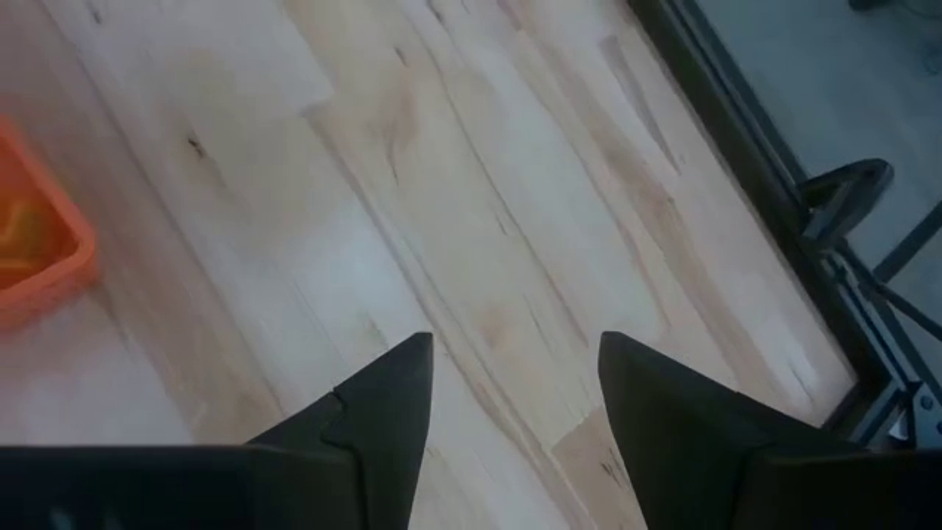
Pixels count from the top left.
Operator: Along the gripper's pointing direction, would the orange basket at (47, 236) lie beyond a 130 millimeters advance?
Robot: no
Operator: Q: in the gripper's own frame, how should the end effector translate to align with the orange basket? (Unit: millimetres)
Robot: 151 to the left, then 10 up
